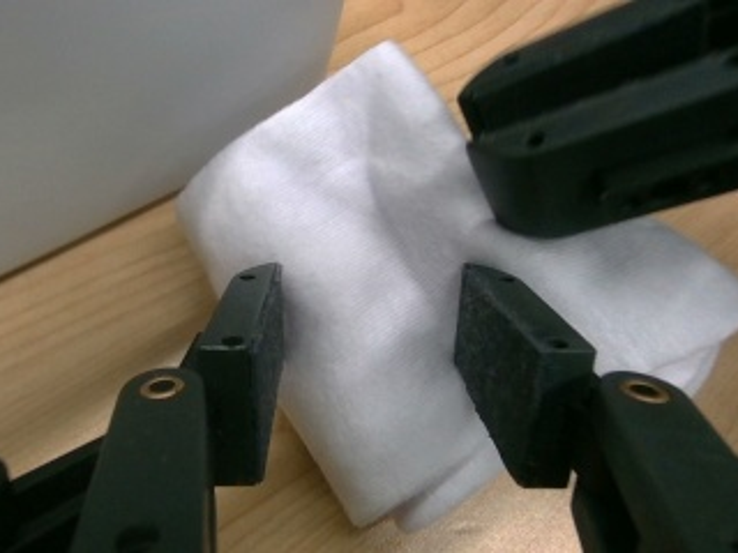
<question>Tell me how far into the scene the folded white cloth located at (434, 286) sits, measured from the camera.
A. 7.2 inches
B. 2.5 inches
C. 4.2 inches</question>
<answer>C</answer>
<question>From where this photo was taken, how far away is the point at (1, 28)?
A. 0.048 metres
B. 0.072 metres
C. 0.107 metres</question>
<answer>B</answer>
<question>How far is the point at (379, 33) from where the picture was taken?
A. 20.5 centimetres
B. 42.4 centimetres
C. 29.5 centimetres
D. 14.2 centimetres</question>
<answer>A</answer>
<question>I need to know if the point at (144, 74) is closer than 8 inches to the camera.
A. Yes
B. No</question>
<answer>A</answer>
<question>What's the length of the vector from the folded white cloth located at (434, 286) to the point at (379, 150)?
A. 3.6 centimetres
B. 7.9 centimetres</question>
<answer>A</answer>
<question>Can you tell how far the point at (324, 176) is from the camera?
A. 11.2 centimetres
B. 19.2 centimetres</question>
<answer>A</answer>
